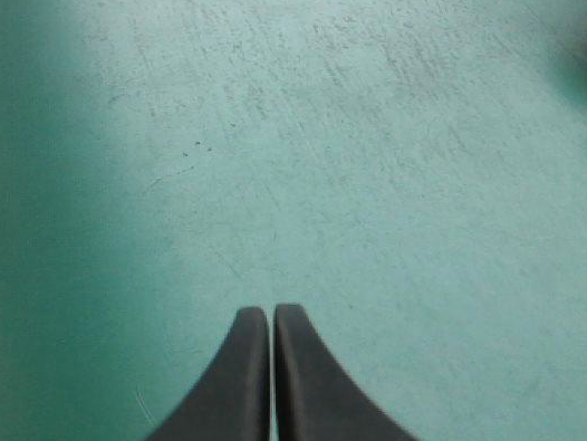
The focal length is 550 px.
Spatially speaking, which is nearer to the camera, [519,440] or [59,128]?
[519,440]

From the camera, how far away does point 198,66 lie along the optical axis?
42.8cm

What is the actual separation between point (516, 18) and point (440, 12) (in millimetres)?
67

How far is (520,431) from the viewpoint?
0.895ft

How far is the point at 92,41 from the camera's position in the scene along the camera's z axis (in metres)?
0.44

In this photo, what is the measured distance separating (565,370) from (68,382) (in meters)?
0.25

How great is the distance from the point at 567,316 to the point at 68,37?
409 mm

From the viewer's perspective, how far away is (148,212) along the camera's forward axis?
336 mm

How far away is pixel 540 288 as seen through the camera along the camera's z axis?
0.32 metres

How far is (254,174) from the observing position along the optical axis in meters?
0.36

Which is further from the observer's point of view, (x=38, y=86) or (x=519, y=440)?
(x=38, y=86)

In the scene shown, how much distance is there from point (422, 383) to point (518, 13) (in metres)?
0.37

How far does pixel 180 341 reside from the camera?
0.938 ft

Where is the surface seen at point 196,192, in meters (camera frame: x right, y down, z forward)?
(-0.062, -0.018, 0.348)

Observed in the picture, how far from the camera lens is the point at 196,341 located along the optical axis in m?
0.29

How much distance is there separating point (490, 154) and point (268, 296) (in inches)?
7.54

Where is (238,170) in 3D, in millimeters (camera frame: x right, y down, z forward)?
(-37, -33, 363)

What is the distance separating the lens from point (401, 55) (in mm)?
454

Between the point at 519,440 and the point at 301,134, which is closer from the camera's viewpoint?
the point at 519,440

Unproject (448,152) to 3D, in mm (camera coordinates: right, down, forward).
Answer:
(106, -47, 387)

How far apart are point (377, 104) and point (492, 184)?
10.2 cm
